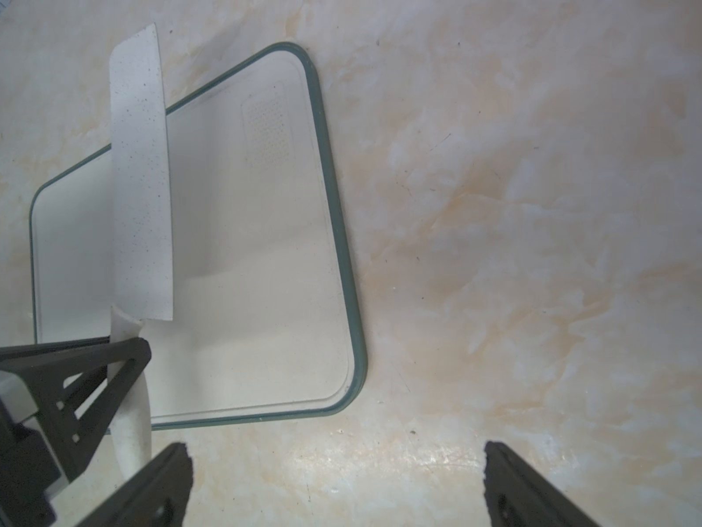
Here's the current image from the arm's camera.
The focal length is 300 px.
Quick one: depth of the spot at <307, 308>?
22.1 cm.

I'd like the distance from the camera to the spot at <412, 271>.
20.2 cm.

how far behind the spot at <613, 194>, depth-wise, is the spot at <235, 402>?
6.6 cm.

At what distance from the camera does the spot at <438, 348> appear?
19.2 cm.

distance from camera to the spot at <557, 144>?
18.1 cm.

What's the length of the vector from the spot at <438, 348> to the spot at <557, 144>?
13.4 cm.

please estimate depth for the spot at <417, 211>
20.4 cm.

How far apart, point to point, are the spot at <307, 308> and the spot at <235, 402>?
9.7 cm.

